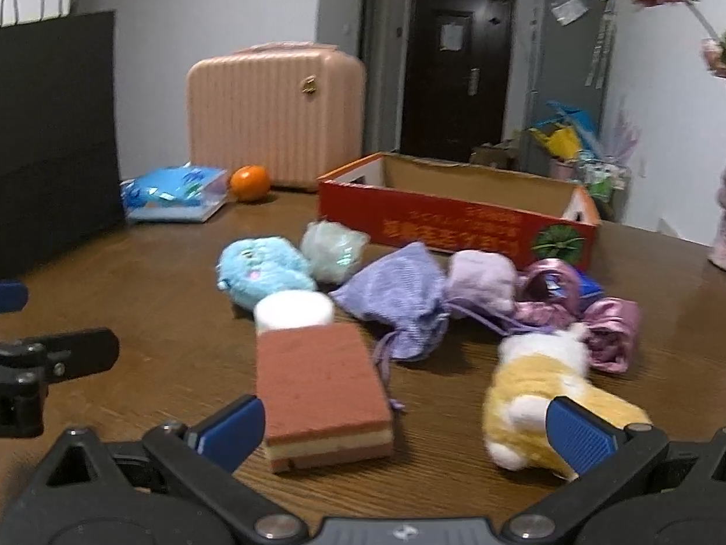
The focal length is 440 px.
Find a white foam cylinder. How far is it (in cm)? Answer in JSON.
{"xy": [293, 310], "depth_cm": 30.5}
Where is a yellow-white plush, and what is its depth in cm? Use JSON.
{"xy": [540, 389], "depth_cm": 20.8}
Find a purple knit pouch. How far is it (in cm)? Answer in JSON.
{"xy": [399, 298], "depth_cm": 32.7}
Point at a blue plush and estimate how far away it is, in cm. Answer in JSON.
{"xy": [263, 271], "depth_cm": 34.7}
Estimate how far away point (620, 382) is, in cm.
30.9
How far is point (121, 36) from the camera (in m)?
2.629
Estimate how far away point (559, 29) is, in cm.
246.0
